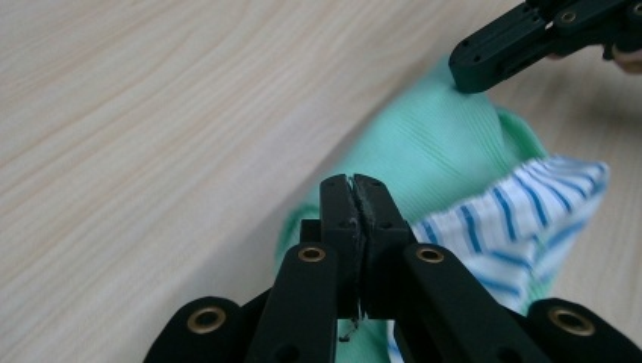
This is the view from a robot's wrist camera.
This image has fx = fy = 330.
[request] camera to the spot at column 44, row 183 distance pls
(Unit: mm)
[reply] 164
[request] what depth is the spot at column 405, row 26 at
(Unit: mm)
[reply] 252
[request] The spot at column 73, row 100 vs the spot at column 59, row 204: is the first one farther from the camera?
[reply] yes
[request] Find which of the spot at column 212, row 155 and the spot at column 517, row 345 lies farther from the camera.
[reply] spot at column 212, row 155
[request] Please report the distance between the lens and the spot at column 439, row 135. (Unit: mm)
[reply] 173
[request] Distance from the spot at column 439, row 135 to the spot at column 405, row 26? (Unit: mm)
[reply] 124
